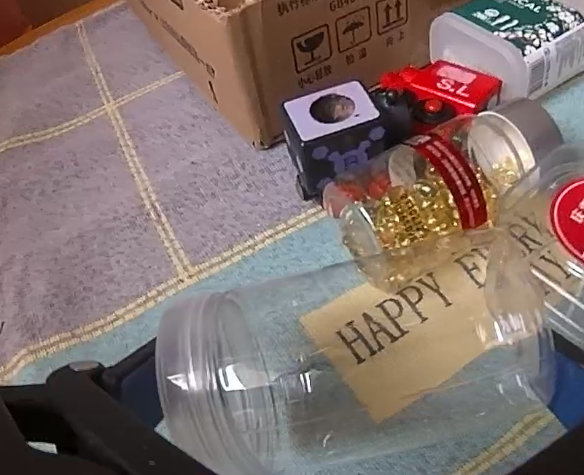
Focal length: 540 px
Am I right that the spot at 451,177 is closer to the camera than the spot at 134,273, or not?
Yes
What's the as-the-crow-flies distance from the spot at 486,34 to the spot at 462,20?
18 mm
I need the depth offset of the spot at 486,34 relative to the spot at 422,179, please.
53 mm
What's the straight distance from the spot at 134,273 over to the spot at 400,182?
120 mm
